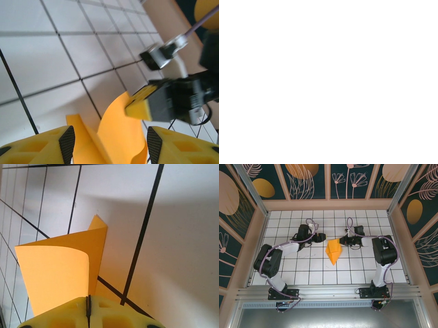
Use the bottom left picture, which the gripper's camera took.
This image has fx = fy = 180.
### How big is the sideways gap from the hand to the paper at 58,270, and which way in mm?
left 21 millimeters

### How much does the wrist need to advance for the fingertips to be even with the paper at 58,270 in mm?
38 millimeters

